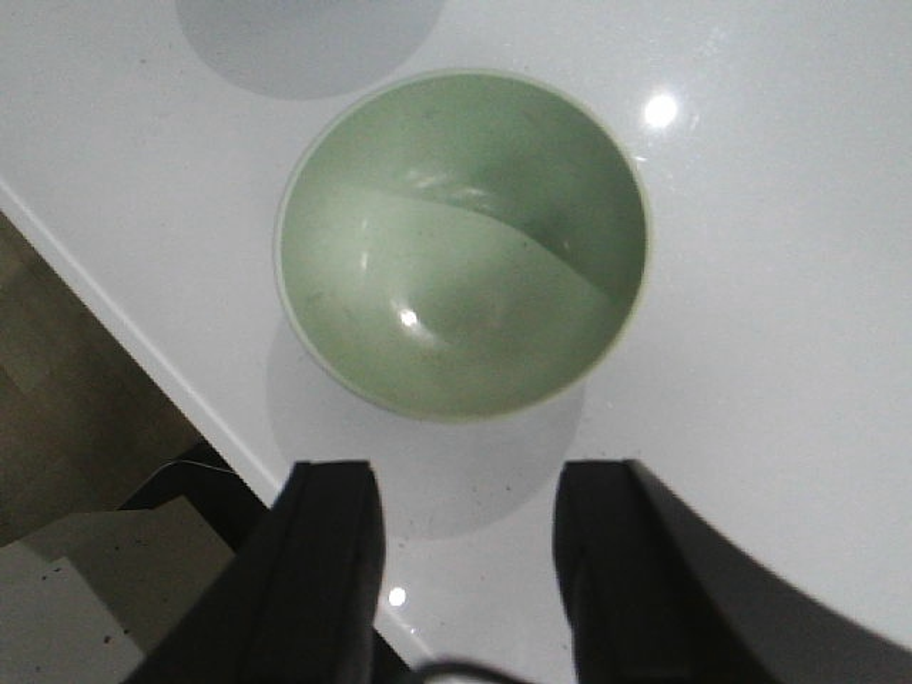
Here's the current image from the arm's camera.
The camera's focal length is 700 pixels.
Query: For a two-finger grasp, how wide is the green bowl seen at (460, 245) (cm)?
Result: 12.8
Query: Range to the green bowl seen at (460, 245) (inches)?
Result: 11.7
